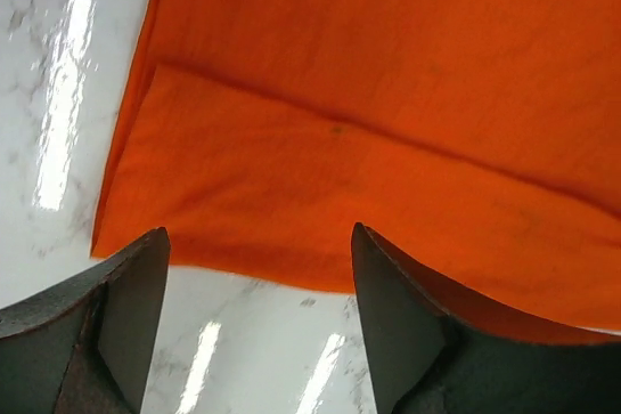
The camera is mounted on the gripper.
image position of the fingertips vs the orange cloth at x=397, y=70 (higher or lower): Lower
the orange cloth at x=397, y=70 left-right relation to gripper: Right
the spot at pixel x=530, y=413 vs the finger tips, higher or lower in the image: Lower
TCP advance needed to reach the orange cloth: 13.3 cm
